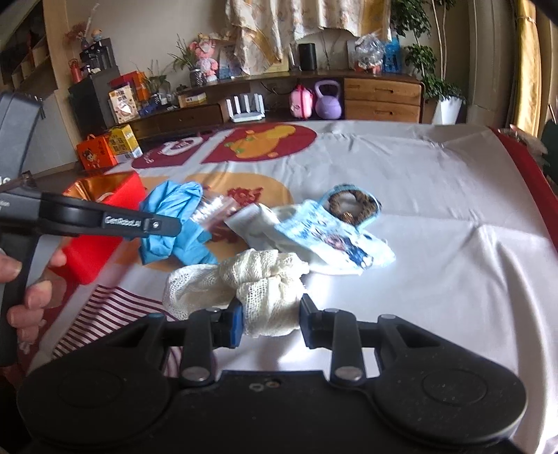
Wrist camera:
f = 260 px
the spot at pixel column 218, row 127 camera depth (inches) = 70.1
the spot at pixel column 218, row 127 / the spot at pixel column 408, row 195 distance (inches) = 68.9
the spot at pixel column 436, row 152 depth (inches) = 16.6
the spot at pixel column 438, row 274 distance from viewpoint (inches) = 8.8
closest to lens, the spot at pixel column 459, row 87 or the spot at pixel column 59, row 168 = spot at pixel column 459, row 87
the spot at pixel column 235, row 219 z distance from camera (inches) = 11.8
